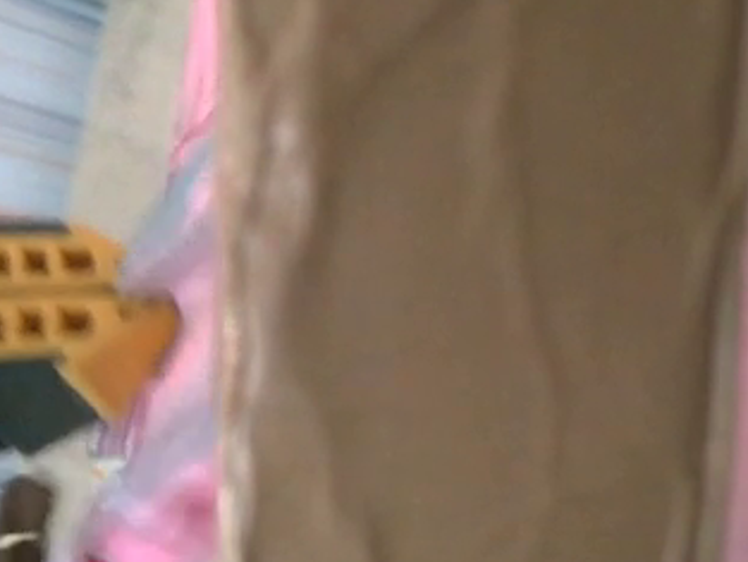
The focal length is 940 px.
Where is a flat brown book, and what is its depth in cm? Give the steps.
Location: (476, 278)
Edge pixels: (228, 253), (742, 253)
Span in the image = 742 - 228 = 514 px
Real span: about 2.8 cm
Depth = focal length * real span / span in the image = 940 * 2.8 / 514 = 5.1 cm
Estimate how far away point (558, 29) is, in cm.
4.9
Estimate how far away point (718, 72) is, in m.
0.050
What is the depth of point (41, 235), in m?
0.293
